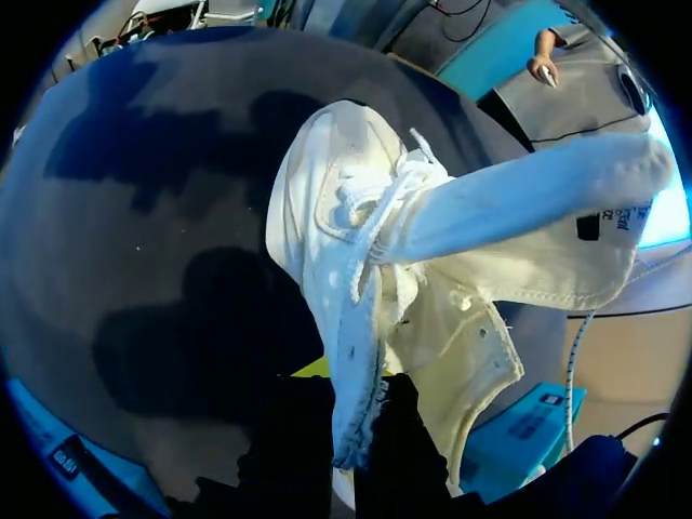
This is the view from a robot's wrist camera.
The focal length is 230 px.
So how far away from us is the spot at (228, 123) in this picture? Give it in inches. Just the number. 7.1
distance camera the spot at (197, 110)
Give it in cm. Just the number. 16.8
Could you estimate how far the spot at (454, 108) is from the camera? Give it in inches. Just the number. 12.6
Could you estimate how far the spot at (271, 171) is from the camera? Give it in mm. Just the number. 192
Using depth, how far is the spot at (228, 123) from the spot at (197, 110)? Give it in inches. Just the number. 1.9
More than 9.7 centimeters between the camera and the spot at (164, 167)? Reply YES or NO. YES
